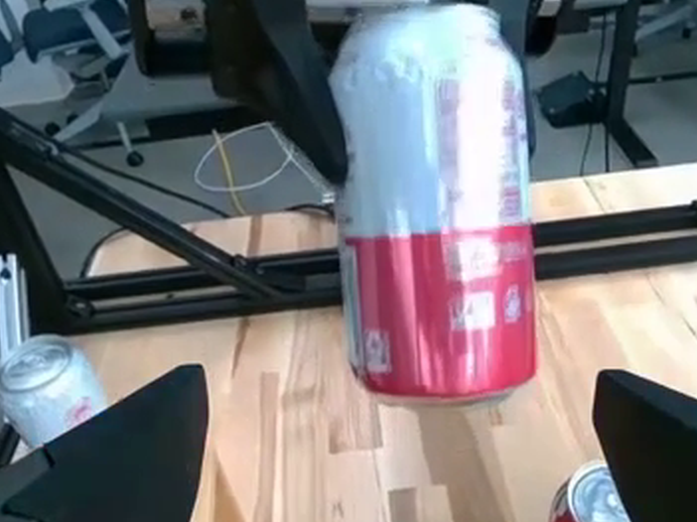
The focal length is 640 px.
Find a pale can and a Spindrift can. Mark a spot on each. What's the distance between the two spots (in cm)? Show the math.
Pale can: pixel (52, 397), depth ~ 44.0 cm
Spindrift can: pixel (427, 72), depth ~ 18.6 cm
Offset in the image plane ~ 27.0 cm
Depth offset = 44.0 - 18.6 = 25.4 cm
Straight-line distance = sqrt(offset in the image plane**2 + depth offset**2) = sqrt(27.0**2 + 25.4**2) = 37.1 cm
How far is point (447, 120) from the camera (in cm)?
18.7
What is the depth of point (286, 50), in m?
0.210
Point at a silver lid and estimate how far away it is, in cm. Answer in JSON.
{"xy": [598, 511], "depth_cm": 32.0}
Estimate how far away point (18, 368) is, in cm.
44.5
